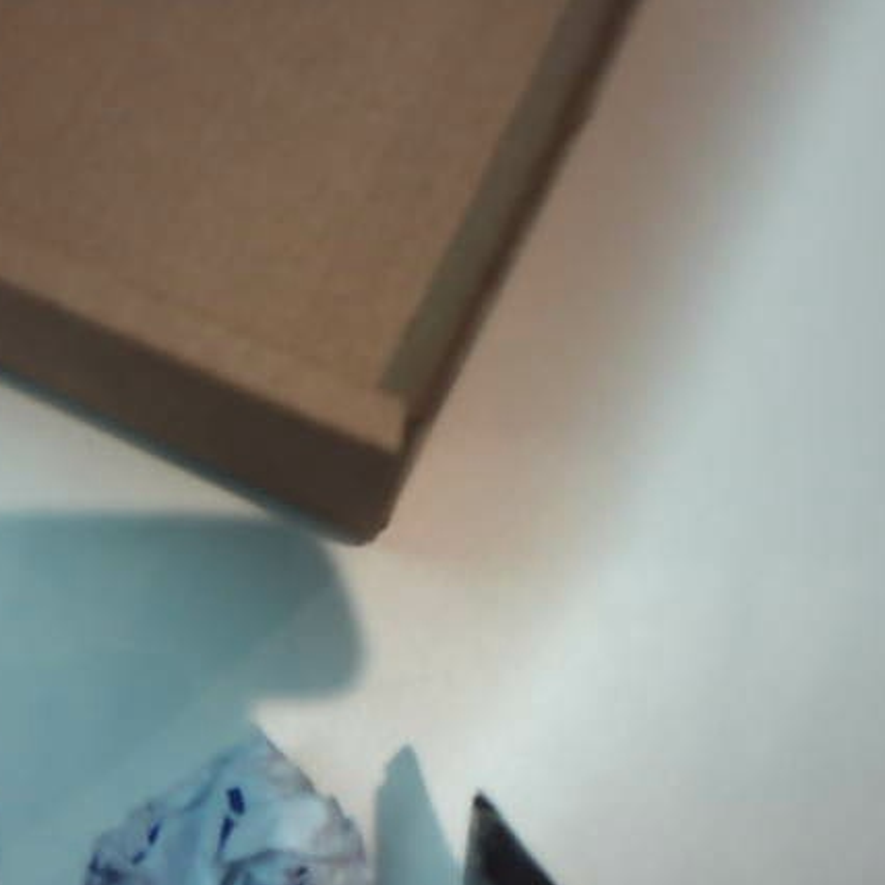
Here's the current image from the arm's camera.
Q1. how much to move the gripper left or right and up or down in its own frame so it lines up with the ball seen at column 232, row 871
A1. To center the ball seen at column 232, row 871 on the tool axis, the gripper moves 1 mm left and 20 mm down.

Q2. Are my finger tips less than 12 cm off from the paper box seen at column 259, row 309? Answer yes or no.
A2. Yes

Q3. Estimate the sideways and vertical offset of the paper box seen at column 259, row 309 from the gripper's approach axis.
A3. Move the gripper 1 mm left and 28 mm up.

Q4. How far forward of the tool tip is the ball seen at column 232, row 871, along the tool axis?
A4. 11 mm ahead.

